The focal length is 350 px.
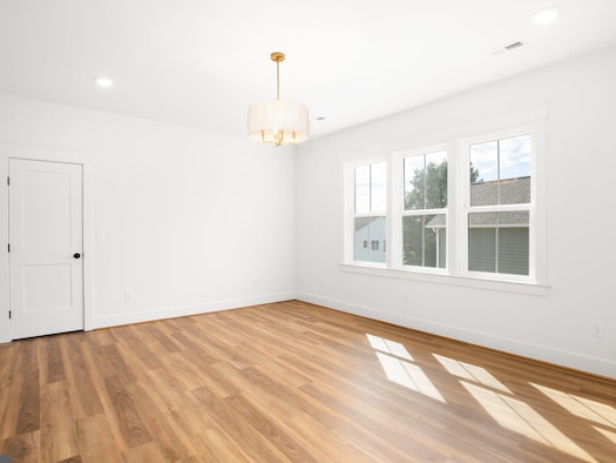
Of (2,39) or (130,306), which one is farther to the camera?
(130,306)

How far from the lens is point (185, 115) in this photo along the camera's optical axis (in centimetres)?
483

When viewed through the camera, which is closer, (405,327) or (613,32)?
(613,32)

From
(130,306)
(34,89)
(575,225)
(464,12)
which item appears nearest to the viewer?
(464,12)

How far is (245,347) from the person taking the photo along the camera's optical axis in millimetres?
3850

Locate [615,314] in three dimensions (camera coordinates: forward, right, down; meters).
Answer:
(3.02, 2.62, 0.71)

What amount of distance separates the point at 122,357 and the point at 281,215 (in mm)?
3495

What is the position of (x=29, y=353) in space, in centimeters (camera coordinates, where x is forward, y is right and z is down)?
(368, -293, 128)

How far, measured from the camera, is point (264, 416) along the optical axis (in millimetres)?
2412

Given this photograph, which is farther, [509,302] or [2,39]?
[509,302]

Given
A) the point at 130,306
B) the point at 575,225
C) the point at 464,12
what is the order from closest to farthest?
the point at 464,12 < the point at 575,225 < the point at 130,306

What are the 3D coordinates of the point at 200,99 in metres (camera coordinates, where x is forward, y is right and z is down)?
(4.22, -1.30, -1.59)

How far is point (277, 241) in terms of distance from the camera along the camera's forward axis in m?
6.28

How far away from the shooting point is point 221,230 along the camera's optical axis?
566 centimetres

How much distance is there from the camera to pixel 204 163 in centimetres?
549

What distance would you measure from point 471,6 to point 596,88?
5.06 feet

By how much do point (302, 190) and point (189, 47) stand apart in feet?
11.7

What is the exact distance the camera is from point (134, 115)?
4815 mm

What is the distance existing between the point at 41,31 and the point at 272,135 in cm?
198

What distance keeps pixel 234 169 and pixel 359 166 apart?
2.05 metres

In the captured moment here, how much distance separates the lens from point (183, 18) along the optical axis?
2.60 m

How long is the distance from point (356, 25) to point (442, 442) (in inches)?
117

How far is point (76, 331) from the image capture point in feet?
14.5
